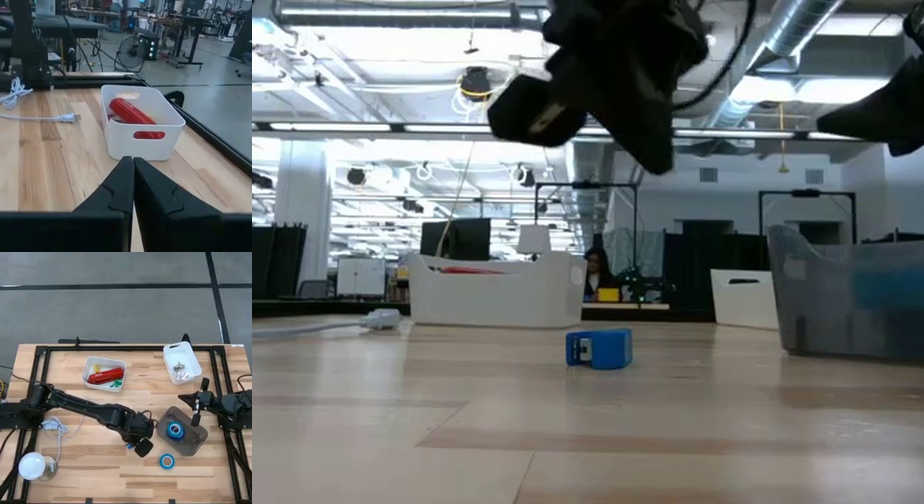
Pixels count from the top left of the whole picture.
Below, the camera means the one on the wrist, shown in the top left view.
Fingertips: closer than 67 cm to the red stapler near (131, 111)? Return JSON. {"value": true}
